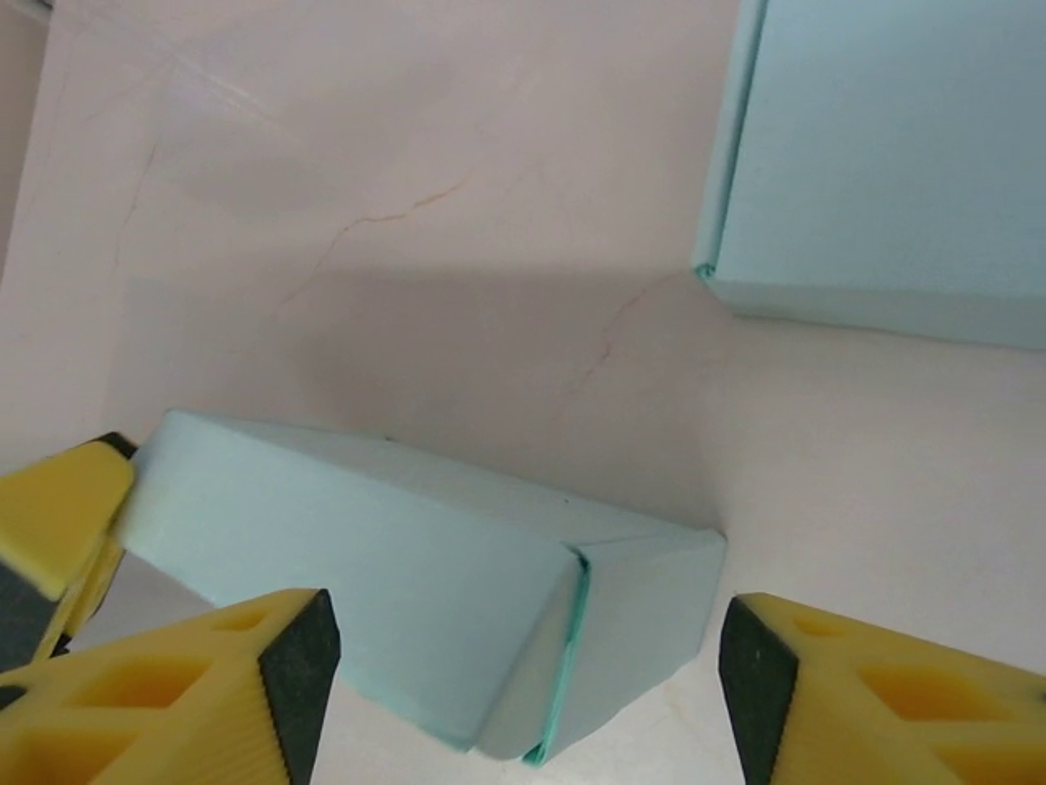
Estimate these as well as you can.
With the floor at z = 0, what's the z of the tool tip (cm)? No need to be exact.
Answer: 13
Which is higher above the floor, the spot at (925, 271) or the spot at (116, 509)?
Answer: spot at (116, 509)
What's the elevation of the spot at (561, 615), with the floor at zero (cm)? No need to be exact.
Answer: 10
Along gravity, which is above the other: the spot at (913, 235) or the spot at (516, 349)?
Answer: spot at (913, 235)
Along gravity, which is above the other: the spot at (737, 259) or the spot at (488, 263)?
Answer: spot at (737, 259)
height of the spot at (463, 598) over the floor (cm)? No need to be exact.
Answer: 11
